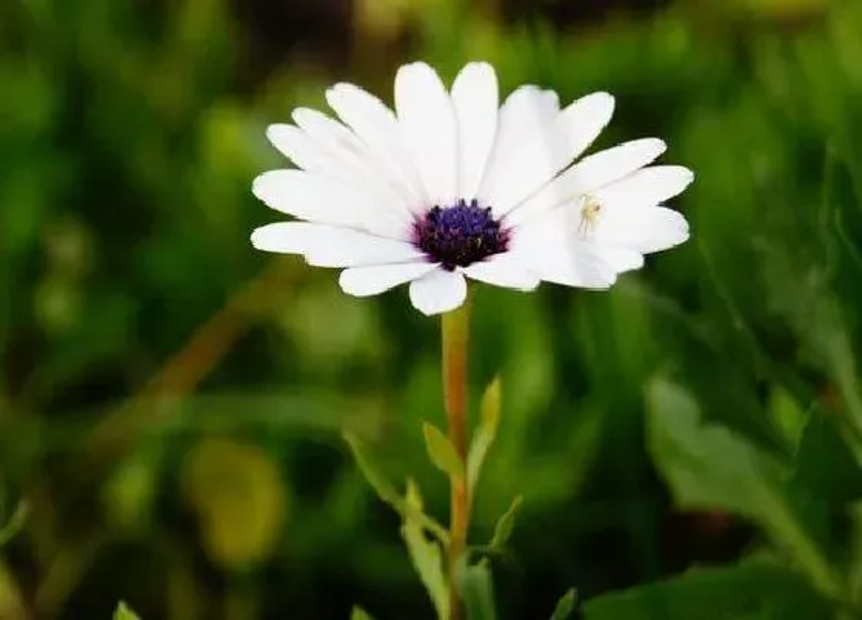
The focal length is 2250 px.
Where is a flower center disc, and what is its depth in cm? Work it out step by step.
Pixel: (459, 234)
Opposite edges: (414, 234), (507, 234)
Apparent size = 507 - 414 = 93 px
True size: about 1.3 cm
Depth = focal length * true size / apparent size = 2250 * 1.3 / 93 = 31.5 cm
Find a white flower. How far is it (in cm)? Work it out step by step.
Pixel: (467, 190)
Opposite edges: (254, 180), (682, 190)
Apparent size = sqrt((682 - 254)^2 + (190 - 180)^2) = 428 px
True size: about 5.8 cm
Depth = focal length * true size / apparent size = 2250 * 5.8 / 428 = 30.5 cm
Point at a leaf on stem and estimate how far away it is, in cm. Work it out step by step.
Pixel: (484, 433)
Opposite edges: (470, 496), (497, 377)
Apparent size = sqrt((497 - 470)^2 + (496 - 377)^2) = 122 px
True size: about 1.7 cm
Depth = focal length * true size / apparent size = 2250 * 1.7 / 122 = 31.4 cm
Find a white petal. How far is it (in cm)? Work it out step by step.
Pixel: (333, 245)
Opposite edges: (251, 236), (424, 256)
Apparent size = sqrt((424 - 251)^2 + (256 - 236)^2) = 174 px
True size: about 2.2 cm
Depth = focal length * true size / apparent size = 2250 * 2.2 / 174 = 28.4 cm
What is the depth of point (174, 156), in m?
0.52
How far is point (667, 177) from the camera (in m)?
0.30
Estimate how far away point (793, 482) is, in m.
0.36
